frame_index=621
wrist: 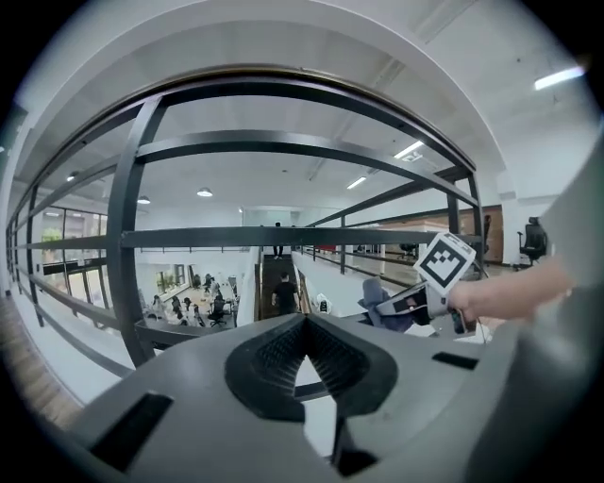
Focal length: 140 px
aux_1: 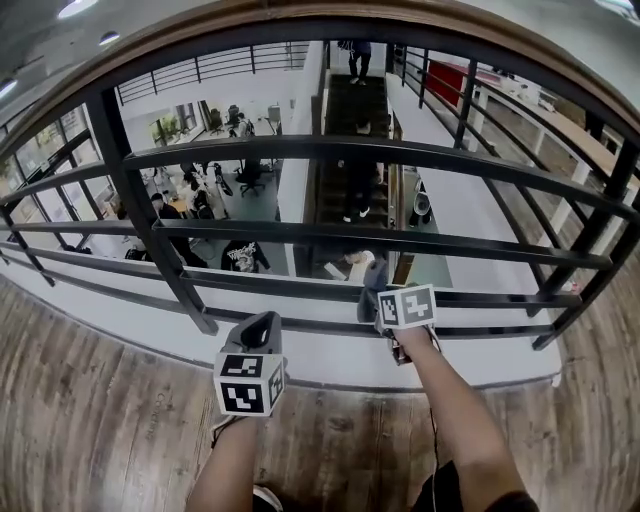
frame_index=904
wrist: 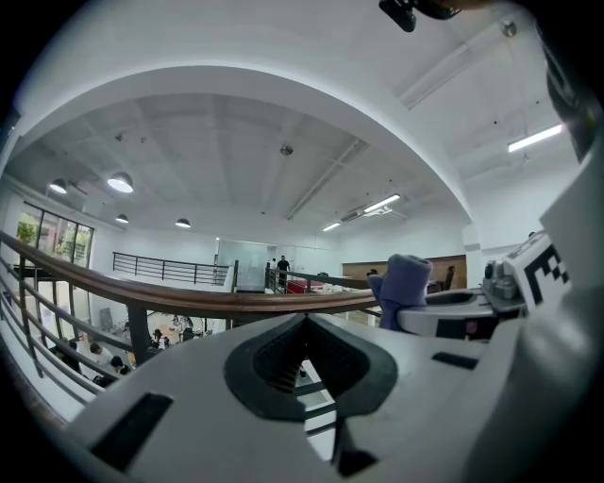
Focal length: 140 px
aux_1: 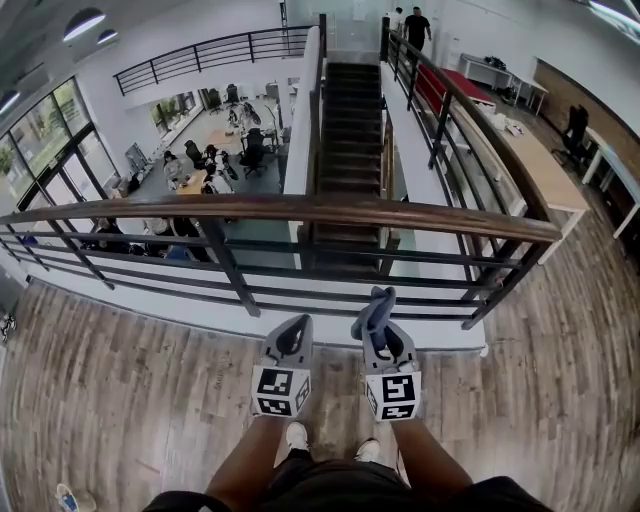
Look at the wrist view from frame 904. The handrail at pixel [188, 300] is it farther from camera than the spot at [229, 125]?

no

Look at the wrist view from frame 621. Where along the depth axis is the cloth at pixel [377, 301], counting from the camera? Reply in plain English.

The z-distance from the camera to the cloth at pixel [377, 301] is 0.27 m.

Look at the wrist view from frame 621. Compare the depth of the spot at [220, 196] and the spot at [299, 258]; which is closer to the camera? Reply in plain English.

Comparing how far the spot at [220, 196] and the spot at [299, 258] are from the camera, the nearer is the spot at [299, 258].

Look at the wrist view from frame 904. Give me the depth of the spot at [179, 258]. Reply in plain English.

Along the camera's viewing axis, the spot at [179, 258] is 5.06 m out.

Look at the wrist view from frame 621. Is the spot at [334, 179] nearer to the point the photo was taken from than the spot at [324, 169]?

no

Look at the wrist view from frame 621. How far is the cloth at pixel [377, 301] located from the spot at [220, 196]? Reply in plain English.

Between the cloth at pixel [377, 301] and the spot at [220, 196], the distance is 6.88 m.

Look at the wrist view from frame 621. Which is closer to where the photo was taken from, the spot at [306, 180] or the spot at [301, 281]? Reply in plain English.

For the spot at [306, 180] versus the spot at [301, 281], closer to the camera is the spot at [301, 281].

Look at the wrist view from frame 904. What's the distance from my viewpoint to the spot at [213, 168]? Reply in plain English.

Relative to the camera, the spot at [213, 168] sits at a depth of 3.35 m.

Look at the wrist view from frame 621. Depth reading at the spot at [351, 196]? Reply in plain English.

The camera is separated from the spot at [351, 196] by 6.89 m.

